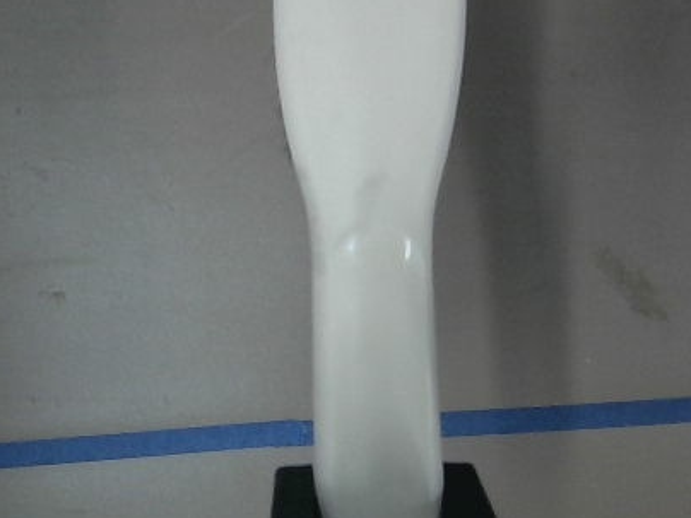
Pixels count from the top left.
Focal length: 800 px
[request] What's the camera depth reading for the spot at pixel (431, 88) (centimetres)?
[reply] Roughly 15.6 centimetres from the viewpoint.
[request] From where this photo was taken, how far away is the spot at pixel (115, 452) (centimetres)?
[reply] Its depth is about 26.9 centimetres.
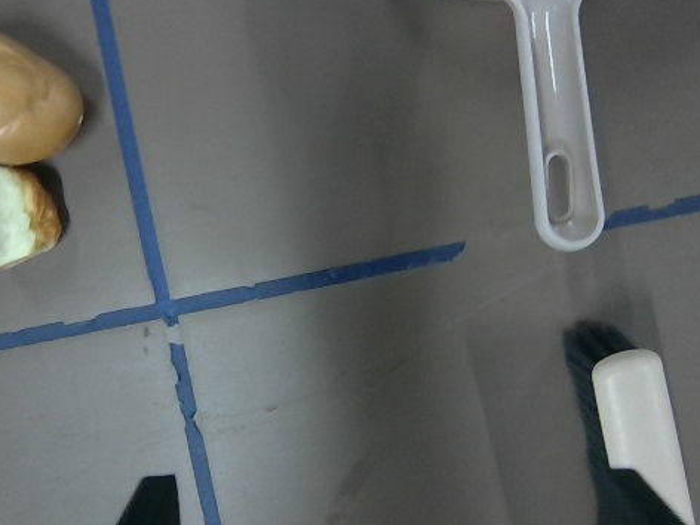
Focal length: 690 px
[request] What's the camera depth reading for the spot at pixel (242, 174) (centimetres)?
[reply] Roughly 41.0 centimetres from the viewpoint.
[request] From where this photo was taken, how far away is the spot at pixel (415, 258) (centimetres)?
[reply] Its depth is about 41.8 centimetres.
